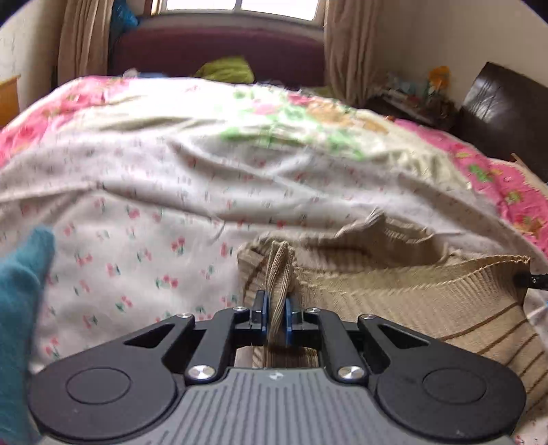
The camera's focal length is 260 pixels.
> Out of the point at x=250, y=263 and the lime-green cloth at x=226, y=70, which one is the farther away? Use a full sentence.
For the point at x=250, y=263 versus the lime-green cloth at x=226, y=70, the deeper object is the lime-green cloth at x=226, y=70.
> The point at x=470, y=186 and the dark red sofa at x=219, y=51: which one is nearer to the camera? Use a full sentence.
Looking at the point at x=470, y=186 and the dark red sofa at x=219, y=51, the camera sits closer to the point at x=470, y=186.
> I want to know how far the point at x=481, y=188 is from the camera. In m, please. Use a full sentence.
From the look of it, the point at x=481, y=188 is 0.6m from the camera.
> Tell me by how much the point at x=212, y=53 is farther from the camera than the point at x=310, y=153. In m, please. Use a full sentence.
Taking the point at x=310, y=153 as the reference, the point at x=212, y=53 is farther away by 1.0m.
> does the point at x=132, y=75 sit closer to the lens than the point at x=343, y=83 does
Yes
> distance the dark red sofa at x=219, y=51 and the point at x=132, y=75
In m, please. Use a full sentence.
The real-world distance between the dark red sofa at x=219, y=51 and the point at x=132, y=75 is approximately 0.6m.
